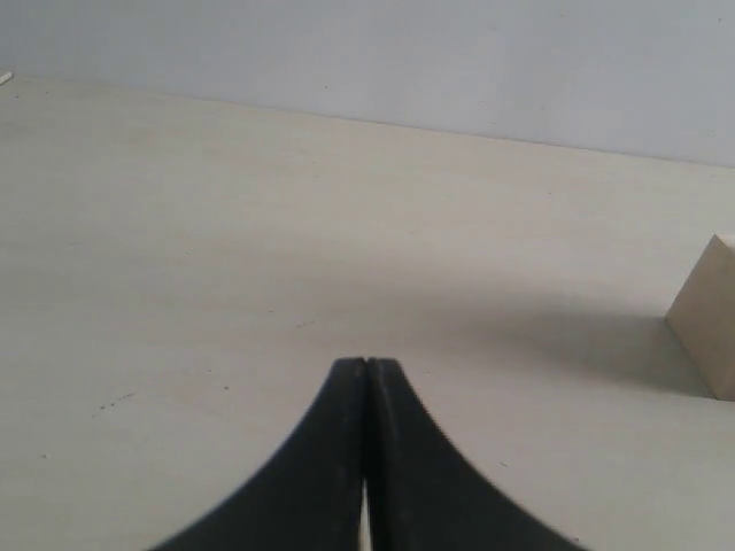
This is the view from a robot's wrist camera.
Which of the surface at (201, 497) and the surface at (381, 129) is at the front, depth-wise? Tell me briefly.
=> That would be the surface at (201, 497).
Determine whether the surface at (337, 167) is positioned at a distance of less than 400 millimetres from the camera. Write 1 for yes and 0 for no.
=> 0
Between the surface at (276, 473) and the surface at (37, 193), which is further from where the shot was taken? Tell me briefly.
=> The surface at (37, 193) lies farther out.
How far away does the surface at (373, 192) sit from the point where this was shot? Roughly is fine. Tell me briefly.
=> I'd estimate 538 millimetres.
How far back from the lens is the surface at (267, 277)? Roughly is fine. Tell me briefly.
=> Approximately 414 millimetres.
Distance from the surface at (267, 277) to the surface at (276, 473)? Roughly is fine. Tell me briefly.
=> I get 345 millimetres.
